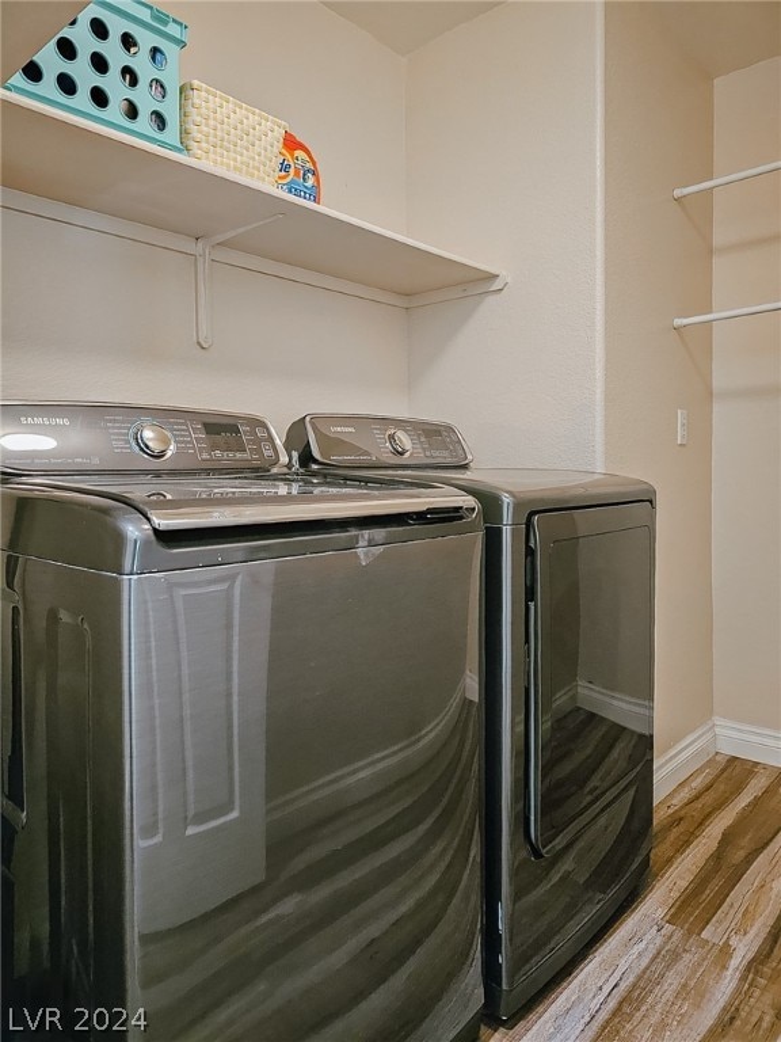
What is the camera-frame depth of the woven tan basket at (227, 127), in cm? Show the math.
Edge pixels: (180, 115), (281, 151)
True size parallel to the image plane ≈ 22.3 cm
Apparent size = √((281 − 180)² + (151 − 115)²) = 107 px
Focal length ≈ 720 px
Distance = focal length × true size / apparent size = 720 × 22.3 / 107 = 150.1 cm
